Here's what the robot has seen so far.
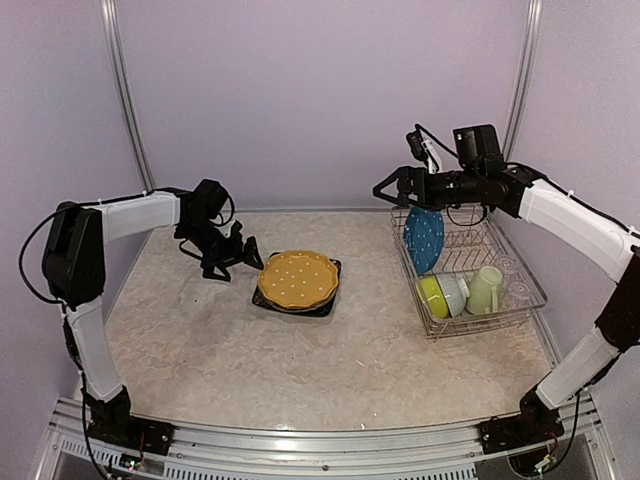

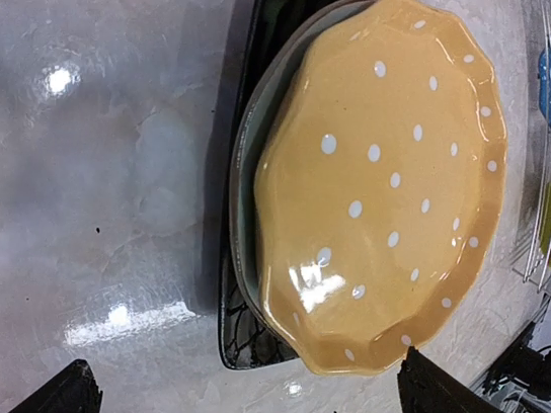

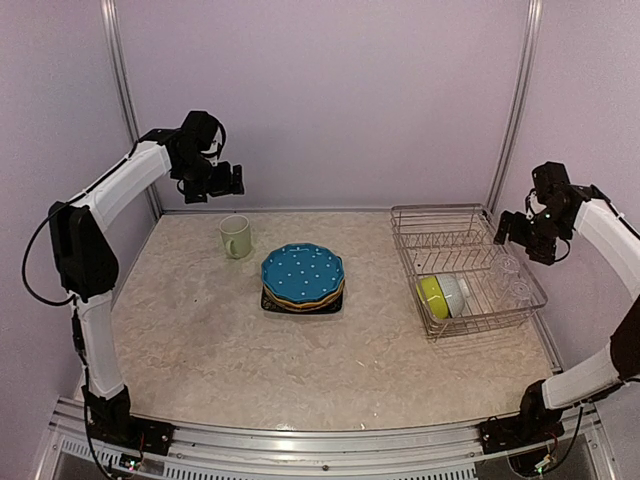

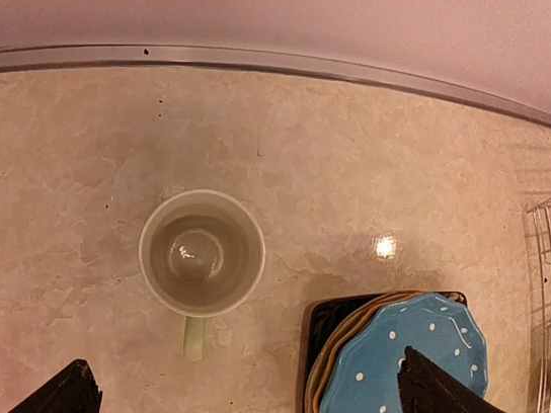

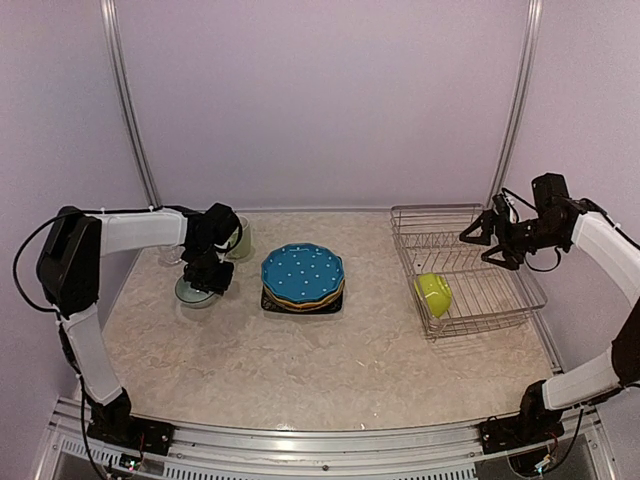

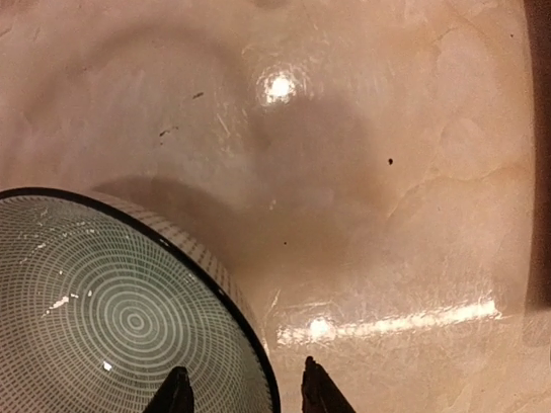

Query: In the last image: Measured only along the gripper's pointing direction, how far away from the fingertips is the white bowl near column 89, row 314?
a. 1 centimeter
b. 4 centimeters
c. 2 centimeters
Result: b
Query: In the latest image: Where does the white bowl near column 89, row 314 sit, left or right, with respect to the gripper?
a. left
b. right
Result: a
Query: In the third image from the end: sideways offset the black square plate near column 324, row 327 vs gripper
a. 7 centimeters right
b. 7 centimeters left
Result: a
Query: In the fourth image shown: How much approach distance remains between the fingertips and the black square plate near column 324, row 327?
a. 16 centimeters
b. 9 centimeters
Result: a
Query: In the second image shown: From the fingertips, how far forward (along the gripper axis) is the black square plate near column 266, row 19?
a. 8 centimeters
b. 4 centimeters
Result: a
